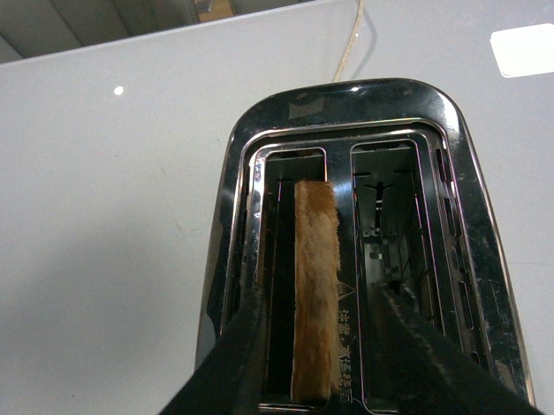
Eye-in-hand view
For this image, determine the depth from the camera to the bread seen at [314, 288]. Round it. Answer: Approximately 15 centimeters.
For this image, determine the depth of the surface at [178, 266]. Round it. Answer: Approximately 42 centimeters.
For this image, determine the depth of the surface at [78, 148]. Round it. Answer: Approximately 54 centimeters.
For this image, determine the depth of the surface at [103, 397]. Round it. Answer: Approximately 37 centimeters.
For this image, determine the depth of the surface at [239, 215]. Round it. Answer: Approximately 21 centimeters.
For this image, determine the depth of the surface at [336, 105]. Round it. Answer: Approximately 23 centimeters.
